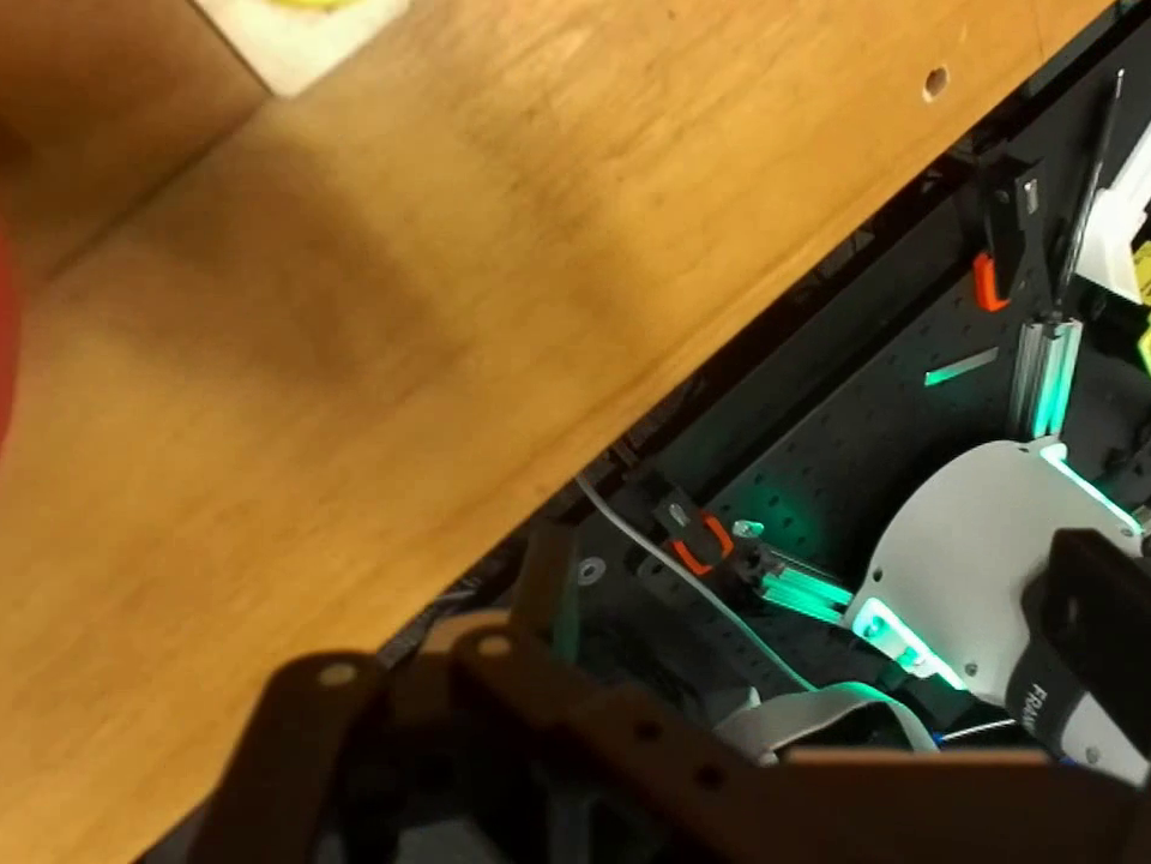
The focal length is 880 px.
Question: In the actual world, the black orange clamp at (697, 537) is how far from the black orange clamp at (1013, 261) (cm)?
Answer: 22.2

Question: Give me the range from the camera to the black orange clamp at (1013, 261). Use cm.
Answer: 46.5

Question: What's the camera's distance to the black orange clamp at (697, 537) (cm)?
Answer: 44.3

